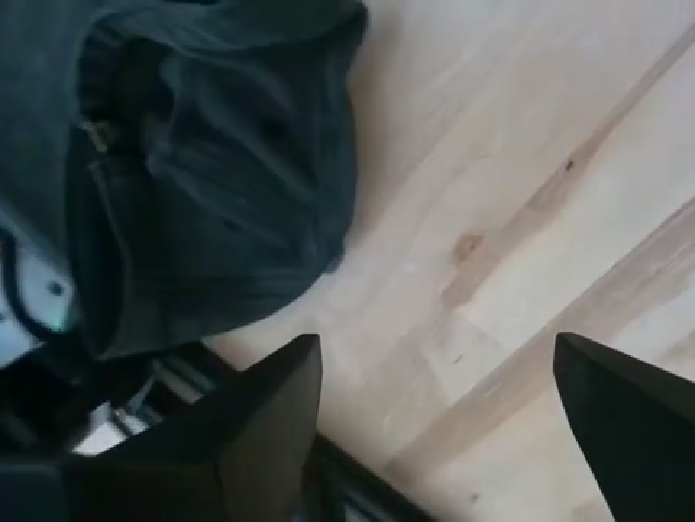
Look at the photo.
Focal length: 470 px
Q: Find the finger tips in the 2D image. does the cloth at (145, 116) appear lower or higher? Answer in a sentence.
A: In the 2D image, the cloth at (145, 116) appears higher than the finger tips.
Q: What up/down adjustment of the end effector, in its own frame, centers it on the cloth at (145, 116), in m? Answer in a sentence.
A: The up/down offset of the cloth at (145, 116) from the tool axis, in the gripper's own frame, is 0.047 m up.
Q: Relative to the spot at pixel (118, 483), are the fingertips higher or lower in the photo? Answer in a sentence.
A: The fingertips are higher in the photo.
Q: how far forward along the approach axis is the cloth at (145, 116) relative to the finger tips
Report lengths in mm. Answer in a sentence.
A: The gripper's remaining advance to be level with the cloth at (145, 116) is 134 mm.
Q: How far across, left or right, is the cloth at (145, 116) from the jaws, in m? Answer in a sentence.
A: For the fingers to line up with the cloth at (145, 116), the hand should shift 0.126 m to the left.
